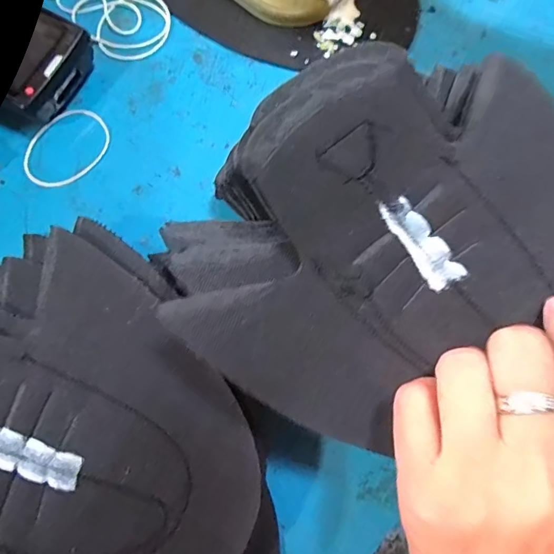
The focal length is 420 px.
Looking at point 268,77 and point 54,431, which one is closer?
point 54,431

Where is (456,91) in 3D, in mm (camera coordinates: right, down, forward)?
(103, -106, 243)

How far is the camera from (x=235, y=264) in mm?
177

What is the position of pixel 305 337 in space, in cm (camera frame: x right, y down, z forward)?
(1.2, 2.5, 17.4)

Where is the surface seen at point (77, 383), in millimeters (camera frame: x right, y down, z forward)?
(-93, 49, 196)

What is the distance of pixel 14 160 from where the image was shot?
0.898ft

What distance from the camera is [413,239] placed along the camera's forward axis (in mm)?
185

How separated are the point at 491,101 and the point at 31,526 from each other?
11.19 inches

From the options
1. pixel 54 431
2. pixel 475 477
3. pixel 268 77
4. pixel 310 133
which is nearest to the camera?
pixel 475 477

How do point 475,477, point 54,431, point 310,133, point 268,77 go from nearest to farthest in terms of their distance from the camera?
point 475,477
point 310,133
point 54,431
point 268,77

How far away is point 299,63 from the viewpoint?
29.6 centimetres

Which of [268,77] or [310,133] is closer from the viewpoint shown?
[310,133]

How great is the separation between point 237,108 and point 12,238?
0.541 ft

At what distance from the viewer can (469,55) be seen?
0.988 feet

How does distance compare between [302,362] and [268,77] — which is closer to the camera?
[302,362]

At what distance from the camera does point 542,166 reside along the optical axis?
0.194 metres

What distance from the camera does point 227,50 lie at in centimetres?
30.1

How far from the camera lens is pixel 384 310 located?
0.181 metres

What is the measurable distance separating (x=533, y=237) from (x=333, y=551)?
182mm

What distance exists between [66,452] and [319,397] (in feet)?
0.385

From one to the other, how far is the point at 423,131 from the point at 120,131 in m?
0.194

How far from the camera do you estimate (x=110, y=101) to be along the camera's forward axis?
0.287 m

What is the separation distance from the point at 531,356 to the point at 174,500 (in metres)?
0.157
